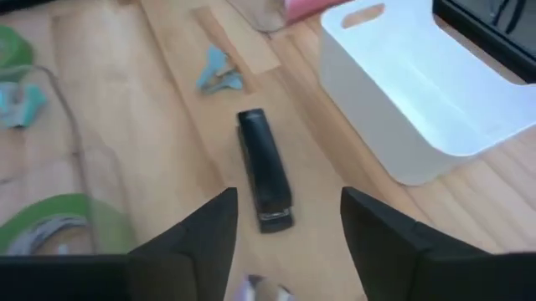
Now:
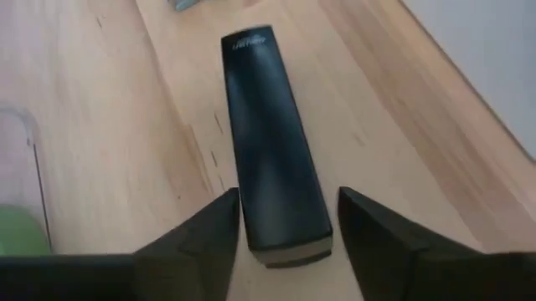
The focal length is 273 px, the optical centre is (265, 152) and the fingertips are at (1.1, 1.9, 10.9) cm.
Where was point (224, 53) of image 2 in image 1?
[240, 121]
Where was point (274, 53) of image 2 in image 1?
[264, 122]
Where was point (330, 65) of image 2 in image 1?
[293, 129]
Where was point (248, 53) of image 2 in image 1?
[252, 121]
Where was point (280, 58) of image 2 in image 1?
[267, 124]
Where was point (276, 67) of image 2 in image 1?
[266, 129]
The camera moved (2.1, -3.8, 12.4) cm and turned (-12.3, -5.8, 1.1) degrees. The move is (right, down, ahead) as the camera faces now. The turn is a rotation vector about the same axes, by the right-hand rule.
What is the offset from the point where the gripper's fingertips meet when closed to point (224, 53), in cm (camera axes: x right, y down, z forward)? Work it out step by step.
In image 1: (240, 121)
Lens distortion: small
With the camera's turn undone = (240, 121) rotated by (12.3, 5.8, -1.1) degrees = (266, 60)
Shift in x = 266 - 224 = 42 px
Pixels from centre = 266 - 265 = 1 px
Depth = (focal length * move right - pixels from centre * move ahead) / shift = (273 * 2.1 - 1 * 12.4) / 42 = (573.3 - 12.4) / 42 = 560.9 / 42 = 13.4 cm
Right of the camera = (x - centre x) * depth / focal length = (224 - 265) * 13.4 / 273 = -2.0 cm
Down from the camera = (y - centre y) * depth / focal length = (53 - 152) * 13.4 / 273 = -4.9 cm
Offset = (right, down, depth) - fingertips = (-2.0, -4.9, 13.4) - (1.1, 1.9, 10.9) = (-3.1, -6.8, 2.5) cm
Between the fingers? no
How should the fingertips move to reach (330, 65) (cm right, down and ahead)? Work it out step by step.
In image 1: (293, 129)
Lens distortion: small
With the camera's turn undone = (293, 129) rotated by (12.3, 5.8, -1.1) degrees = (322, 66)
Shift in x = 322 - 330 = -8 px, too small to triangulate
Depth by eye: about 16.7 cm
Right of the camera = (x - centre x) * depth / focal length = (330 - 265) * 16.7 / 273 = 4.0 cm
Down from the camera = (y - centre y) * depth / focal length = (65 - 152) * 16.7 / 273 = -5.3 cm
Offset = (right, down, depth) - fingertips = (4.0, -5.3, 16.7) - (1.1, 1.9, 10.9) = (2.9, -7.2, 5.8) cm
Between the fingers? no
